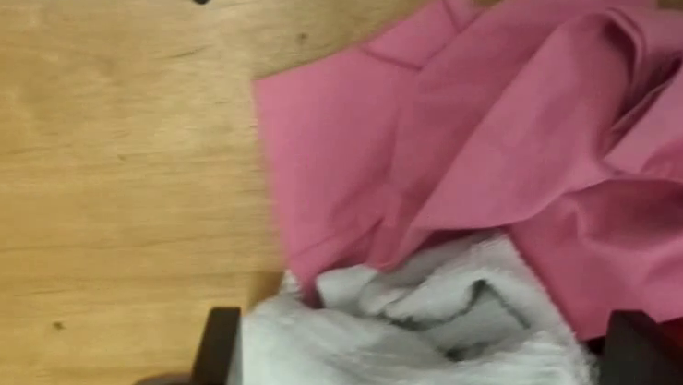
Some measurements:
- camera-to-spot at pixel column 177, row 142 distance (centimeters): 31.8
- straight-line distance the spot at pixel column 556, row 15 to the spot at pixel column 353, row 84 (centimeters): 8.8
- the spot at pixel column 464, row 52 observed depth (centimeters): 28.8
- the spot at pixel column 17, row 120 camera distance (centimeters): 31.5
- the spot at pixel column 569, row 338 depth value (centimeters): 28.6
